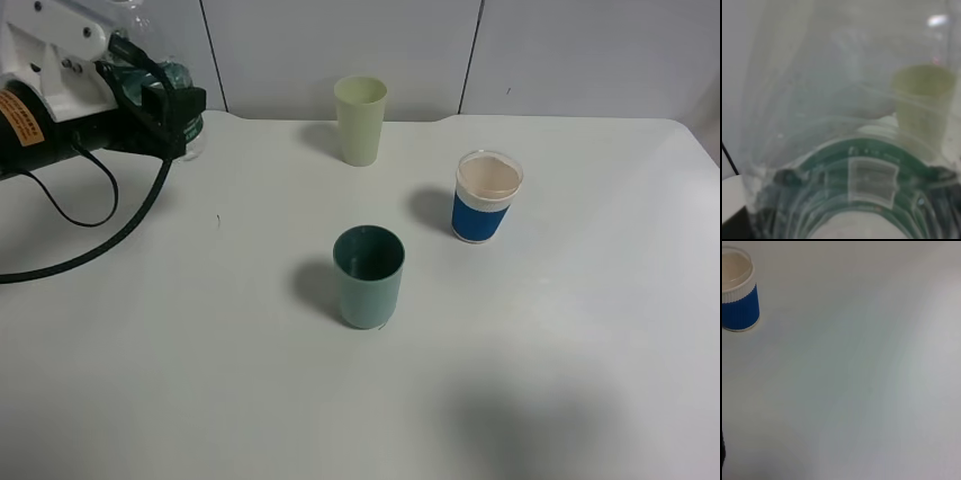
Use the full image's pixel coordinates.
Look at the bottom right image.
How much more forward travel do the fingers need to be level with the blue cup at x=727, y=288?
27.0 centimetres
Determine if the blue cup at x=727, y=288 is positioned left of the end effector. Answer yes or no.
yes
